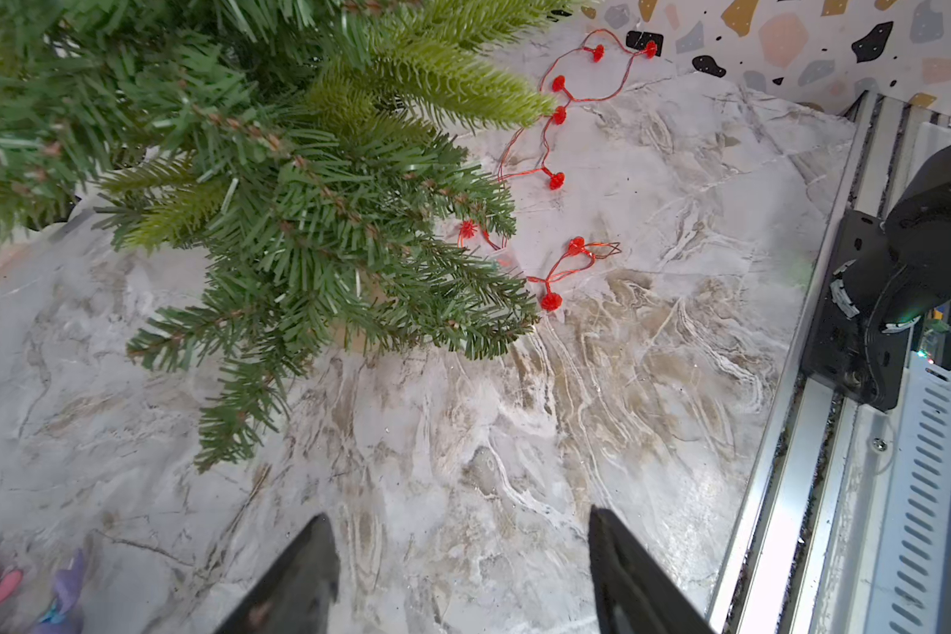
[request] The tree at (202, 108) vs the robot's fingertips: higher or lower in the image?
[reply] higher
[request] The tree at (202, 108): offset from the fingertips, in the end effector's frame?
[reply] 86 mm left; 79 mm up; 85 mm forward
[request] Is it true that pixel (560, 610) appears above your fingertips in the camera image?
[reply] no
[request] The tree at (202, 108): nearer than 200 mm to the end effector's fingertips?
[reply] yes
